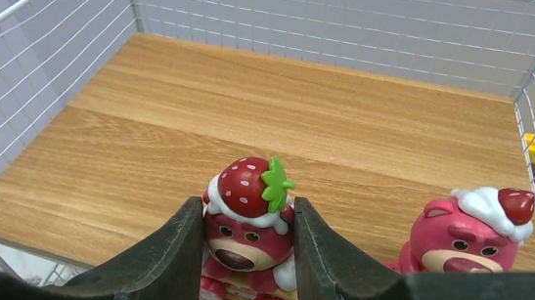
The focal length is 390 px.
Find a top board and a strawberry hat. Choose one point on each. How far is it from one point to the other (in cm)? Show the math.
Top board: at (244, 115), depth ≈ 24.9 cm
Strawberry hat: at (244, 186), depth ≈ 12.7 cm
Gap in the image plane ≈ 3.7 cm
Depth gap = 24.9 - 12.7 = 12.2 cm
Total distance = √(gap in the image plane² + depth gap²) = √(3.7² + 12.2²) = 12.7 cm
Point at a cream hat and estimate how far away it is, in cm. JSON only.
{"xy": [483, 206], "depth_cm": 13.3}
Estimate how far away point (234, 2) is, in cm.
27.6
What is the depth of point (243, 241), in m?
0.135
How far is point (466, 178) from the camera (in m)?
0.217
